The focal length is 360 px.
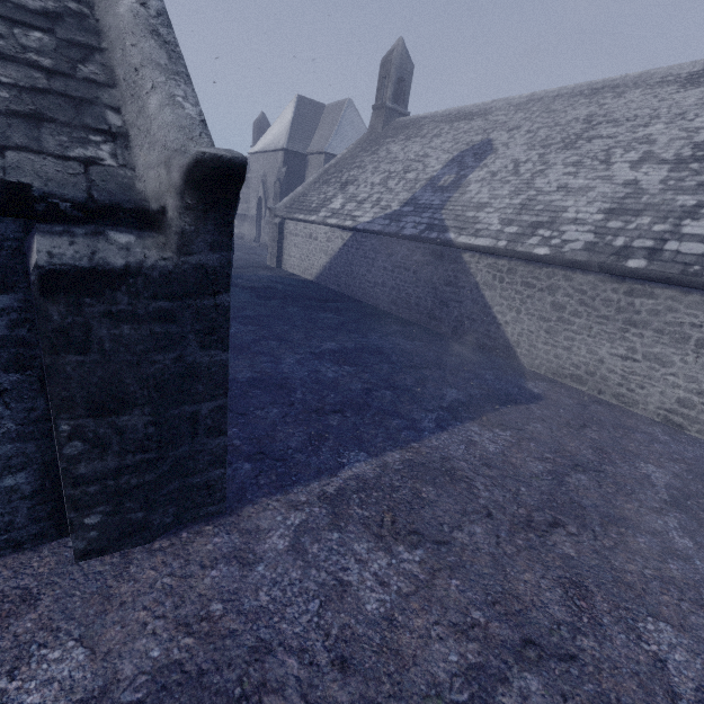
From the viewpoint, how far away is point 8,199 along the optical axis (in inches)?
84.3

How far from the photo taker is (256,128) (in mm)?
39704

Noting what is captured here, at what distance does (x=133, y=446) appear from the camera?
2888 millimetres

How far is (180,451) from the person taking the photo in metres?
3.20

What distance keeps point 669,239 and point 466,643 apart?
8767 millimetres

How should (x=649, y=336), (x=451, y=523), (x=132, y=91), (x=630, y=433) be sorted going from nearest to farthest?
(x=132, y=91), (x=451, y=523), (x=630, y=433), (x=649, y=336)

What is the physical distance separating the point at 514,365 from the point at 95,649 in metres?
9.68

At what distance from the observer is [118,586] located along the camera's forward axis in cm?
288

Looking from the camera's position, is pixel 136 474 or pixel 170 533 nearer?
pixel 136 474

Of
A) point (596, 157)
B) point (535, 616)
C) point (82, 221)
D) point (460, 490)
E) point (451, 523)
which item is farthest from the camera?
point (596, 157)

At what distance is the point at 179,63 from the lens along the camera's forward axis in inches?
120

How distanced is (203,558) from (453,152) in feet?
53.8

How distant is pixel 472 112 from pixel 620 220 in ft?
38.5

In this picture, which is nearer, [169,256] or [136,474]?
[169,256]

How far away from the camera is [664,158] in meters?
9.24

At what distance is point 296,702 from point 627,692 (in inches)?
96.2

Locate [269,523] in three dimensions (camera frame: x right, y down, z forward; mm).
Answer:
(-843, 1746, 3674)

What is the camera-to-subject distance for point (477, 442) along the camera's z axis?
5747 millimetres

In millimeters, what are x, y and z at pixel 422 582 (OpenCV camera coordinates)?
(643, 2102, 3293)

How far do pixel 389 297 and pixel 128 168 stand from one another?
11625mm

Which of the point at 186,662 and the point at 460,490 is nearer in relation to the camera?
the point at 186,662

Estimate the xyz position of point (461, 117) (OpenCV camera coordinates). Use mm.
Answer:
(5163, -11117, 17119)

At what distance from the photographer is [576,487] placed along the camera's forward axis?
16.4 ft
